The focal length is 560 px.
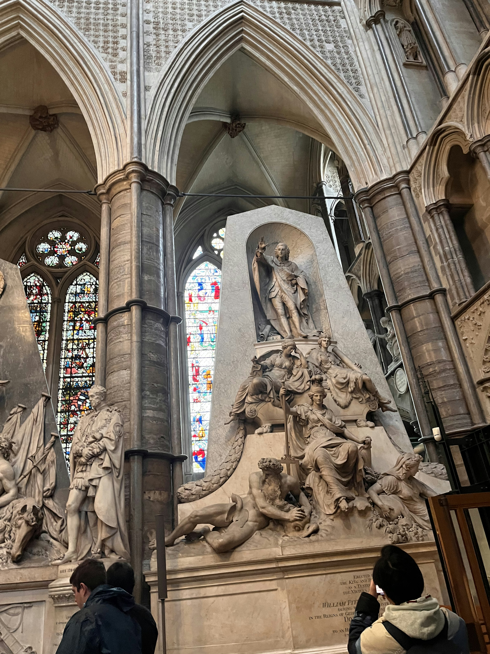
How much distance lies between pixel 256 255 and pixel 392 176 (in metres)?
3.07

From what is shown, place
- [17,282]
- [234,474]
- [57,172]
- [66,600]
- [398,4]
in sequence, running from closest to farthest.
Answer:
[66,600] → [234,474] → [17,282] → [398,4] → [57,172]

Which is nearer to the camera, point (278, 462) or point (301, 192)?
point (278, 462)

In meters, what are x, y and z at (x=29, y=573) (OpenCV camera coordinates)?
(-2.13, 2.44, 5.51)

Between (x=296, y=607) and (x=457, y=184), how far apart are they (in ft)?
23.1

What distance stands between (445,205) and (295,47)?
457 centimetres

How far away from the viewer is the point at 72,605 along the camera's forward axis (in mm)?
5074

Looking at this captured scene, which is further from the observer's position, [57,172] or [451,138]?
[57,172]

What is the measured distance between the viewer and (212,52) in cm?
1055

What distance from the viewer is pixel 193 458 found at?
1238cm

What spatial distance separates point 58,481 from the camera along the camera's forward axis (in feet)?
21.6

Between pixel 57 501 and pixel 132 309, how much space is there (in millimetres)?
2711

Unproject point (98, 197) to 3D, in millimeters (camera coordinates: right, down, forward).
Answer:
(-2422, -2145, 9195)

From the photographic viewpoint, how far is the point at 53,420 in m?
7.05

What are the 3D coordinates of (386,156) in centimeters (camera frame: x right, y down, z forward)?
(254, -307, 998)

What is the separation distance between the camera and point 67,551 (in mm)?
5461

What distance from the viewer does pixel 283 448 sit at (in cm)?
639

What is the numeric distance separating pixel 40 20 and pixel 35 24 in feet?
0.40

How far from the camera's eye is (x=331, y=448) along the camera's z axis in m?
5.64

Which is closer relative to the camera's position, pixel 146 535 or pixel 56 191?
pixel 146 535

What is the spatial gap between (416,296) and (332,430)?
11.4ft

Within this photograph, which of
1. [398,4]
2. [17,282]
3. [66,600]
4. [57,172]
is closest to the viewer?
[66,600]

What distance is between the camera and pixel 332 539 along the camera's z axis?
5141 millimetres
